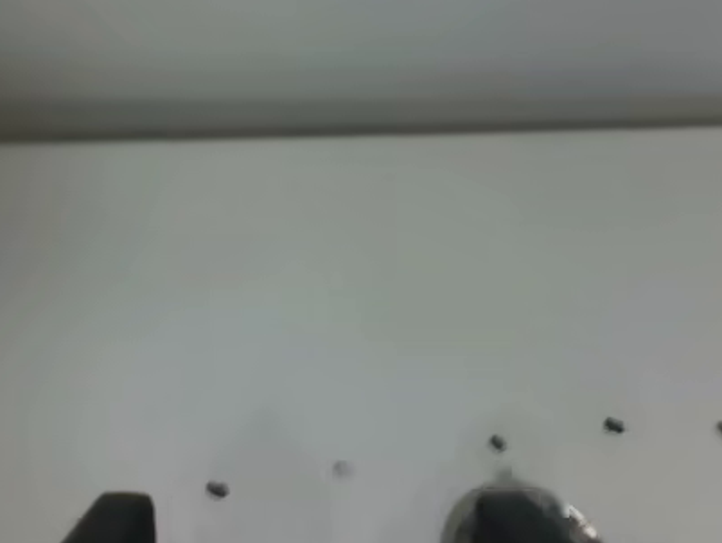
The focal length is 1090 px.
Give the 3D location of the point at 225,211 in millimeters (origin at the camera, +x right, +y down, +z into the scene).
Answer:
(-73, -32, 585)

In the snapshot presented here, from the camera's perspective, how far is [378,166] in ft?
2.09

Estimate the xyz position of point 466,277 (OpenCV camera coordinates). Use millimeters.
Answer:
(59, 4, 626)

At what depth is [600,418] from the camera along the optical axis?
620 mm

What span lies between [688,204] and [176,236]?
33.7 centimetres

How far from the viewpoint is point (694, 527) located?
61.3 centimetres

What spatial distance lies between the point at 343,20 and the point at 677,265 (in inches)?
10.25

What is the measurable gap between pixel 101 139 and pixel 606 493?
1.141ft

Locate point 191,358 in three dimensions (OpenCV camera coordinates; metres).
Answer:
(-0.085, 0.044, 0.543)

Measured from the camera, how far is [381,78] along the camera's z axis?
656 mm

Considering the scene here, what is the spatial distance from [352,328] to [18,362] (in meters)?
0.17

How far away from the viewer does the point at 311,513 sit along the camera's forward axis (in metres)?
0.54

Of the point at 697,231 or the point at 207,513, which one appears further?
the point at 697,231

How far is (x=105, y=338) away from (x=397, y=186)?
199 mm

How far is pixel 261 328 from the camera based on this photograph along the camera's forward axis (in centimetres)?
56.5

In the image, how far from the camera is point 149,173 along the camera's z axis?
1.893 ft

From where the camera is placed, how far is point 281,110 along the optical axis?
0.66 m

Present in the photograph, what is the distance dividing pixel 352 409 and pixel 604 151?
257 millimetres

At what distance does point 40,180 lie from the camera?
552 mm
